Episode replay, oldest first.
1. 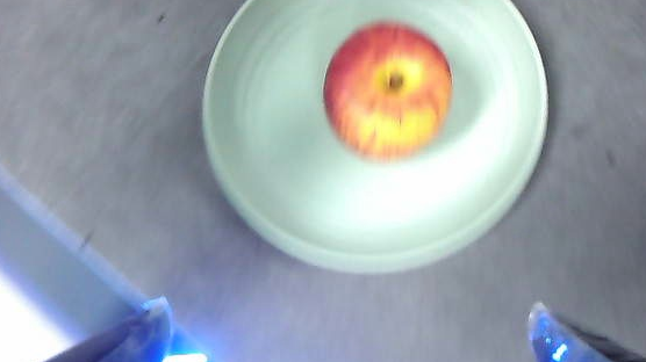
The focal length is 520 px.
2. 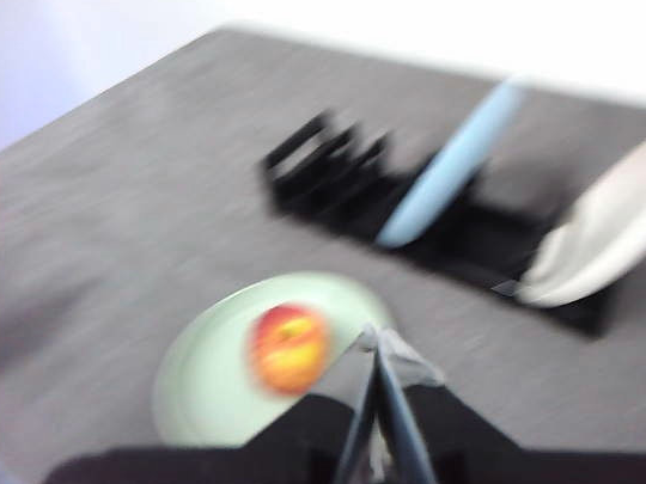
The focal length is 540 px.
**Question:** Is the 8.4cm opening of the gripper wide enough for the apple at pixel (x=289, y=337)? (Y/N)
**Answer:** Y

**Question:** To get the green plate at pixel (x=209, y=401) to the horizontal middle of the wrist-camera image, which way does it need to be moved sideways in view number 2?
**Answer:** right

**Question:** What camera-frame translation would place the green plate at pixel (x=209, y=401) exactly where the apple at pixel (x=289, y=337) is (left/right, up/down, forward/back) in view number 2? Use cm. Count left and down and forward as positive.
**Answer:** -8, -6, -4

